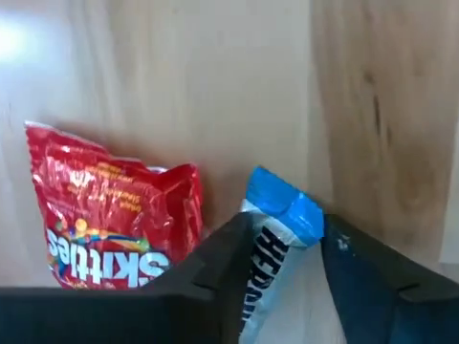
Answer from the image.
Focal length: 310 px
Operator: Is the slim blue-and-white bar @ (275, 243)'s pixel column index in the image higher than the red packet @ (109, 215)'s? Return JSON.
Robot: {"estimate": "yes"}
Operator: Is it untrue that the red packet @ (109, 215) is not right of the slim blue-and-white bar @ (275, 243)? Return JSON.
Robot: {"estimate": "no"}
